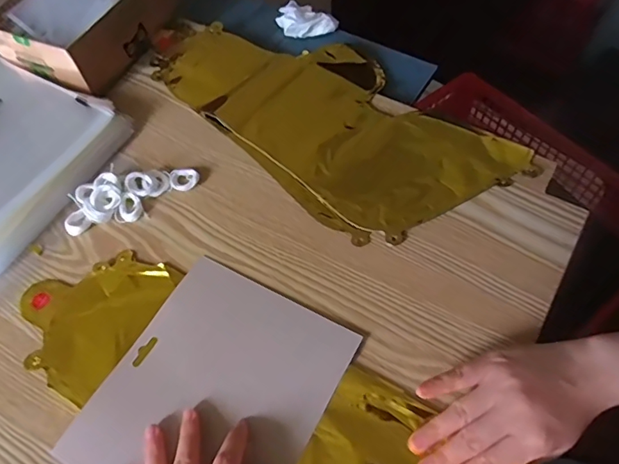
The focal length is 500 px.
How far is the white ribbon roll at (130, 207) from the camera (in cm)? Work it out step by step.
Edge pixels: (128, 191), (128, 222)
True size ≈ 3.0 cm
Size in pixels = 222 - 191 = 31 px
Distance from the camera = focal length × true size / size in pixels = 500 × 3.0 / 31 = 48.4 cm
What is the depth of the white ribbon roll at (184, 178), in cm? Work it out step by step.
Edge pixels: (169, 178), (199, 178)
True size ≈ 3.0 cm
Size in pixels = 199 - 169 = 30 px
Distance from the camera = focal length × true size / size in pixels = 500 × 3.0 / 30 = 50.0 cm
